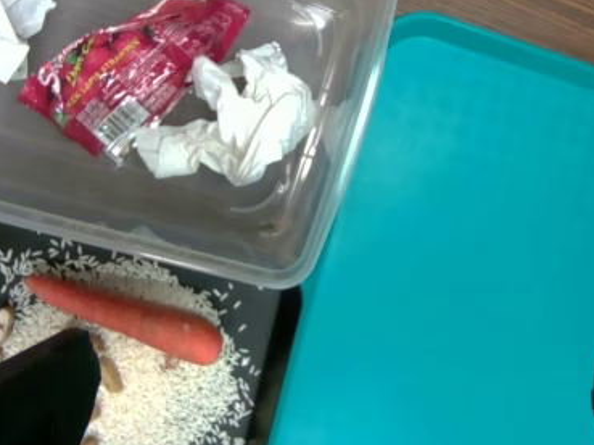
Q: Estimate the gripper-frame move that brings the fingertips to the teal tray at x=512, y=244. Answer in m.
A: Go 0.127 metres to the right, 0.154 metres down and 0.265 metres forward.
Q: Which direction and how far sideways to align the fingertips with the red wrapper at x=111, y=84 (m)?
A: About 0.146 metres to the left.
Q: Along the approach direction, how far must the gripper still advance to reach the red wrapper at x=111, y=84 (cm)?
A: Approx. 24.2 centimetres.
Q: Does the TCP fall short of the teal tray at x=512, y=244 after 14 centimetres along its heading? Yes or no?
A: yes
